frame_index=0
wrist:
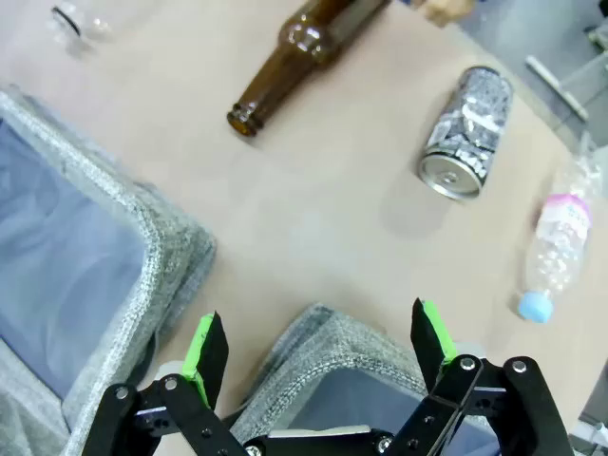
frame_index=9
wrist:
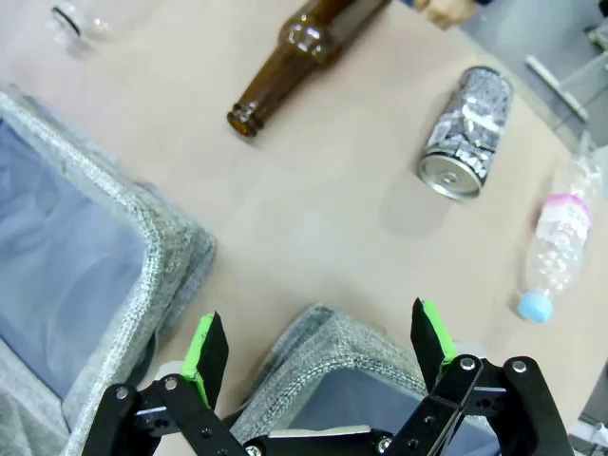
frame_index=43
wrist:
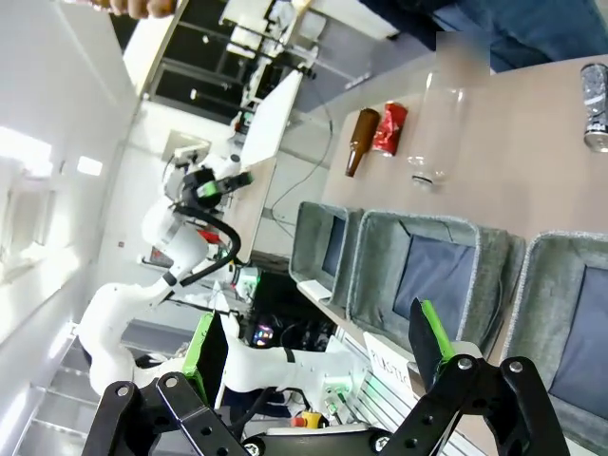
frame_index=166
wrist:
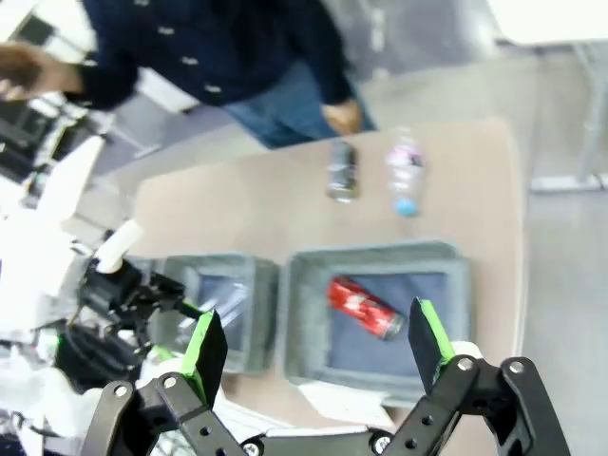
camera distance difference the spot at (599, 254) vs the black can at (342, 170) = 36.0 cm.
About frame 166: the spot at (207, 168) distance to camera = 98.3 cm.
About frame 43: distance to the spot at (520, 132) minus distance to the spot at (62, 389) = -252.7 cm.
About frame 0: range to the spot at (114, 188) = 13.3 cm.
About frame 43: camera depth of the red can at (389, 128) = 77.4 cm.
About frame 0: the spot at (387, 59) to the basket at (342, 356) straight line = 25.5 cm.
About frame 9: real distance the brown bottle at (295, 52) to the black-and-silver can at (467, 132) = 14.0 cm.
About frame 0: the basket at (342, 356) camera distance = 14.3 cm.
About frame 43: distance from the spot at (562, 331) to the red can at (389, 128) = 59.0 cm.
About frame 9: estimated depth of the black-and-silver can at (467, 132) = 23.3 cm.
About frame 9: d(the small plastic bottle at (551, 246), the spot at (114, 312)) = 35.6 cm.
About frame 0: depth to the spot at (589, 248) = 29.0 cm.
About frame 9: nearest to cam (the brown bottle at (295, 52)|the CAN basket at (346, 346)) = The CAN basket.
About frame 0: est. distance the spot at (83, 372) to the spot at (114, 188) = 17.7 cm.
